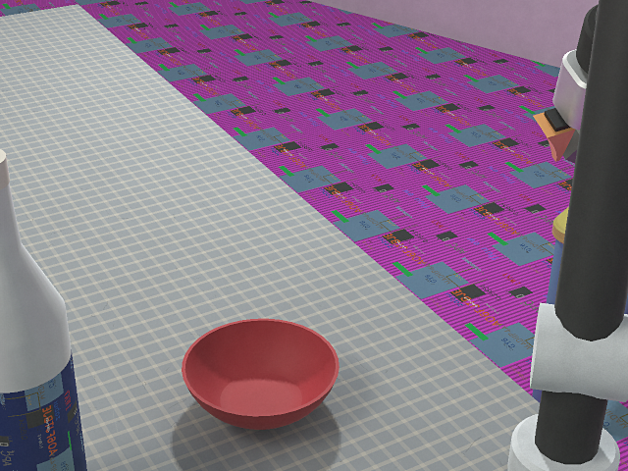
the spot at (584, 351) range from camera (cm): 74.4
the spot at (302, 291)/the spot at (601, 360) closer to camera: spot at (601, 360)
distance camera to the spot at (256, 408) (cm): 89.7
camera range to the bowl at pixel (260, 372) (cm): 93.8
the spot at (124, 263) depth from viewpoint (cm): 109.7
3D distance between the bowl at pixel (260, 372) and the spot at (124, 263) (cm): 23.7
